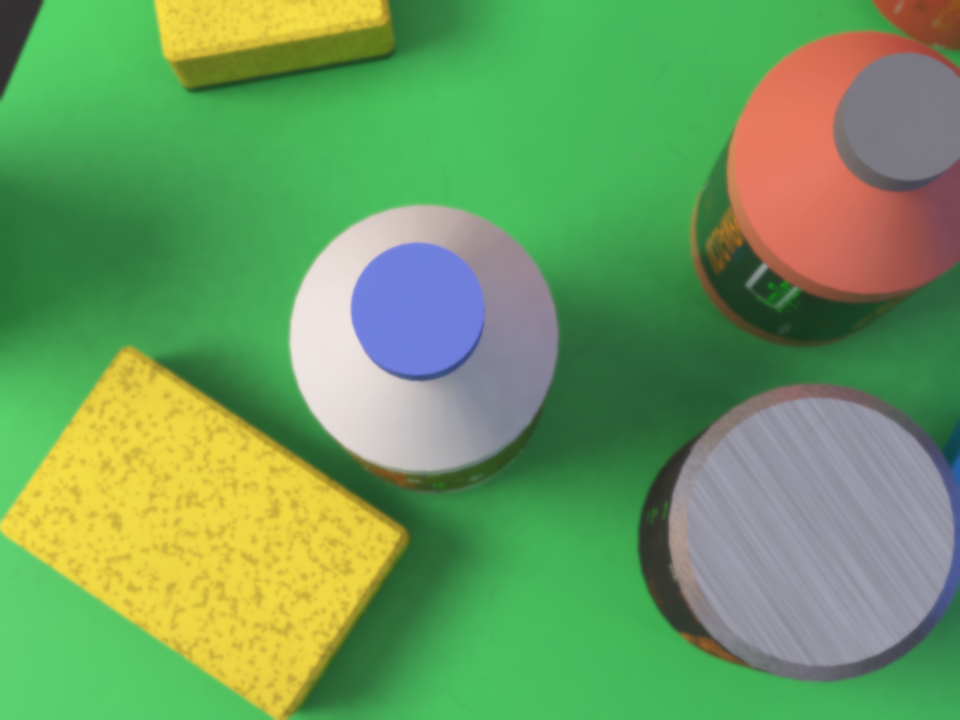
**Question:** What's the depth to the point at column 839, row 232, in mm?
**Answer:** 481mm, roughly.

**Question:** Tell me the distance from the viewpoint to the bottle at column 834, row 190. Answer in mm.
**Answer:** Roughly 474mm from the viewpoint.

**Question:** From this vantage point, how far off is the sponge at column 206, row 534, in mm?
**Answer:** About 562mm from the camera.

